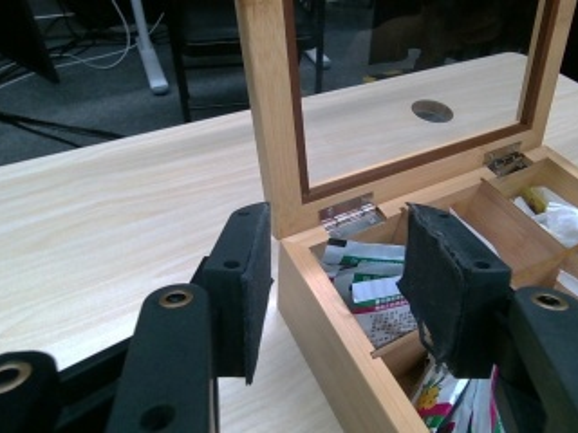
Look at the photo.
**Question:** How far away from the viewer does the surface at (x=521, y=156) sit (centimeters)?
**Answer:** Roughly 28.5 cm from the viewpoint.

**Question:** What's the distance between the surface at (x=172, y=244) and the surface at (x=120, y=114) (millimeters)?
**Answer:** I get 1384 mm.

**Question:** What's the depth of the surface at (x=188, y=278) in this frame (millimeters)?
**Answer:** 289 mm or so.

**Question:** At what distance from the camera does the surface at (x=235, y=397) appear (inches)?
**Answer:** Close to 9.2 in.

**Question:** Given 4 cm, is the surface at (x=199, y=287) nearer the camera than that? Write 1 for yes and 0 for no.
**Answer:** 0

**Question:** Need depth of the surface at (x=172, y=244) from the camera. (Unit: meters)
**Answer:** I'd estimate 0.310 m.

